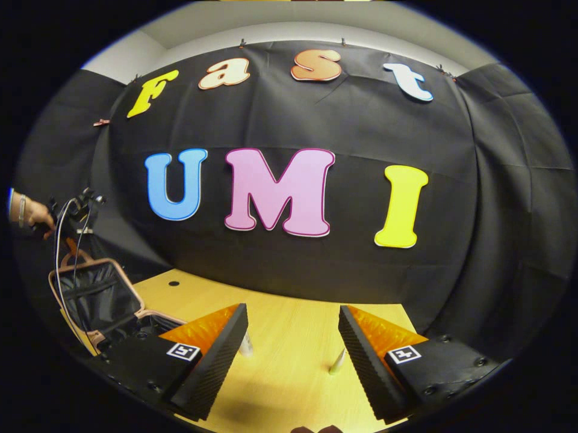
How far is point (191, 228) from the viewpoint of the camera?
0.68 meters

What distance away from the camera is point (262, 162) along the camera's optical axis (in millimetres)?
592

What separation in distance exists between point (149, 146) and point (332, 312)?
1.08 meters

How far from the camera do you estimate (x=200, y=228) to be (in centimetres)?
67.7

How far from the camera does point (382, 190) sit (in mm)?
541

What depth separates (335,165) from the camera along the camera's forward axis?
0.56 meters

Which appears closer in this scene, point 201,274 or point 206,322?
point 206,322

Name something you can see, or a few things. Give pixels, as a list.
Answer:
- yellow wood table (291,373)
- lid (93,294)

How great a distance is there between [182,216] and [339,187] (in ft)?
1.92

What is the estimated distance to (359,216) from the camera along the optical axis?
1.856 feet

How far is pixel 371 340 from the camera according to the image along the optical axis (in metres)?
0.08

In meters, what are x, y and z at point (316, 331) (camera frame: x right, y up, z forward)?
(0.083, -0.391, 0.472)

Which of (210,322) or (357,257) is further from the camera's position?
(357,257)

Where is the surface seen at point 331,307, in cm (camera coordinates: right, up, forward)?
(15.6, -37.8, 62.0)

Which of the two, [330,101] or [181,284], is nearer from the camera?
[330,101]

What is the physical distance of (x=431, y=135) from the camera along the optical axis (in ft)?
1.58

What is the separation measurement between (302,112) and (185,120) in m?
0.47

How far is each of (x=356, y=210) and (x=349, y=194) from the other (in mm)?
61
